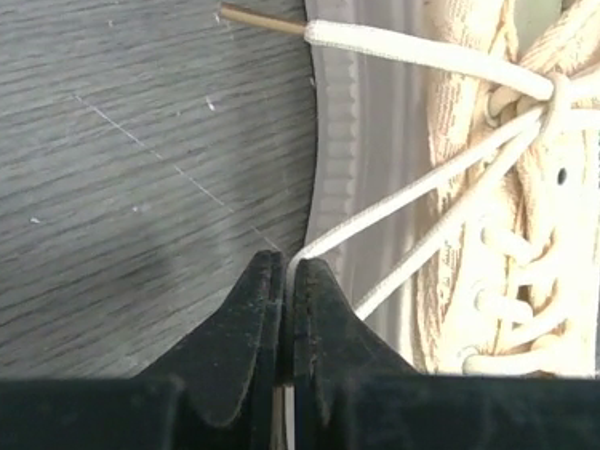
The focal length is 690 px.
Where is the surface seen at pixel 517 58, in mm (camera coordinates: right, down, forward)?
(53, -40, 166)

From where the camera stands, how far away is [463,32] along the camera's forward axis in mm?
155

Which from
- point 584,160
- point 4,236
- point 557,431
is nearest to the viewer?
point 557,431

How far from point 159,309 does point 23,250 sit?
0.036m

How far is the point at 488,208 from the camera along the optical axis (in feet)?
0.546

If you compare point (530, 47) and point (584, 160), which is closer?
point (530, 47)

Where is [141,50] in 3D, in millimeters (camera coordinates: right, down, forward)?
(-38, -42, 162)

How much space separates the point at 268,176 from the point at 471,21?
0.066 m

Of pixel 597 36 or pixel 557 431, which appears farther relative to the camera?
pixel 597 36

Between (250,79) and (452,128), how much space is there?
5.6cm

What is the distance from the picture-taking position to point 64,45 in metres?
0.151

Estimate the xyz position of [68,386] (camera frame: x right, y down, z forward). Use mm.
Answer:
(-12, 8, 35)

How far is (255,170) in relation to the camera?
18.5 centimetres

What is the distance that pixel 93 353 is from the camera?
160 mm

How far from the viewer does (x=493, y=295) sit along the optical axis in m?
0.172

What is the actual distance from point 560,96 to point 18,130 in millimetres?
125

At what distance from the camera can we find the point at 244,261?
184 millimetres

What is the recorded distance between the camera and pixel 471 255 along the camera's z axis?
0.165 meters

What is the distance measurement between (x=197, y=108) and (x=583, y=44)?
10.1 cm

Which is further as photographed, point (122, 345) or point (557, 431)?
point (122, 345)

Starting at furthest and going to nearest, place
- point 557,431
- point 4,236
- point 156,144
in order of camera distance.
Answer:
point 156,144 → point 4,236 → point 557,431

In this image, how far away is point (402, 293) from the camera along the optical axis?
161mm

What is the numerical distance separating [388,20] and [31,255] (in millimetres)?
99
